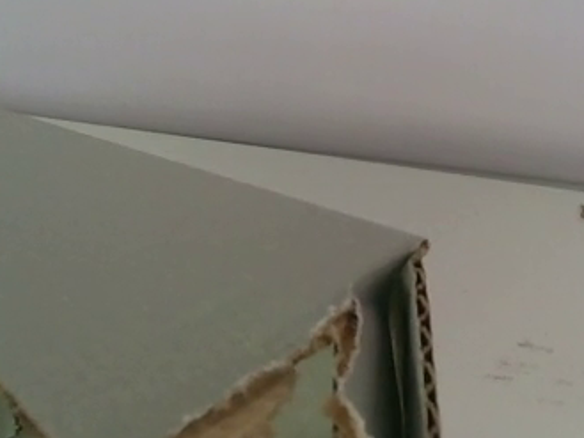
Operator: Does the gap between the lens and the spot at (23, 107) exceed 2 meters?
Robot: No.
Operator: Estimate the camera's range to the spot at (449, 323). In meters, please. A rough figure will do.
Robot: The camera is 0.43 meters from the spot at (449, 323).
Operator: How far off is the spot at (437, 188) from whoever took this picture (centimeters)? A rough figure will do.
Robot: Roughly 50 centimeters from the viewpoint.
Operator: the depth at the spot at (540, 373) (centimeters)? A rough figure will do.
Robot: The spot at (540, 373) sits about 40 centimeters away.
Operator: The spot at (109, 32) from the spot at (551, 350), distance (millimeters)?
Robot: It comes to 385 millimeters.
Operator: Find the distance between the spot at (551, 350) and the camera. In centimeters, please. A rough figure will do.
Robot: It's 40 centimeters away.
